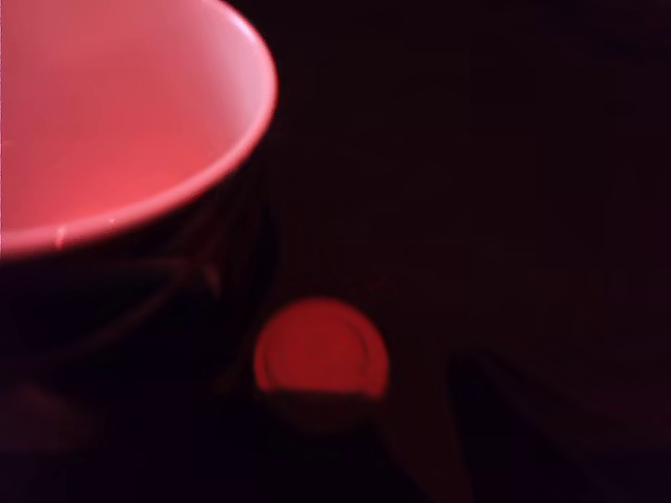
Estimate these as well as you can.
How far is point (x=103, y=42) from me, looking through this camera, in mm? 114
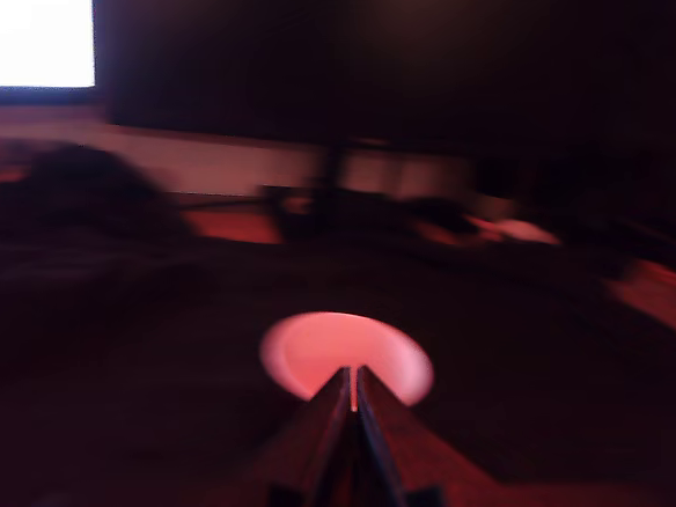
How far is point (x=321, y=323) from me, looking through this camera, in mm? 300
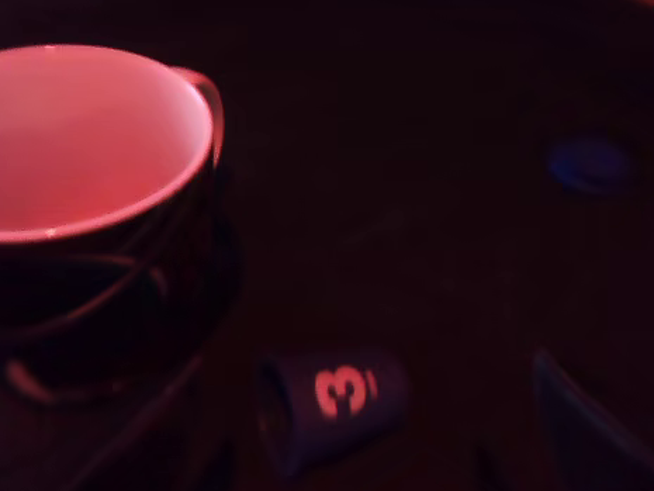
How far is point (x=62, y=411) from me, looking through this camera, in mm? 190
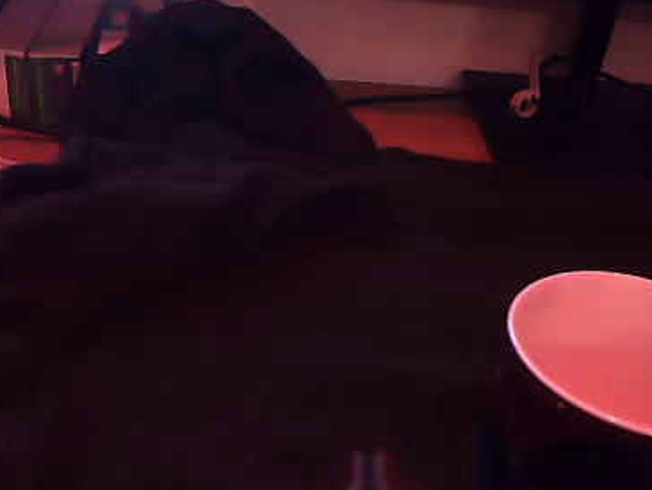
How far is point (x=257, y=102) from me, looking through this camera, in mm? 500
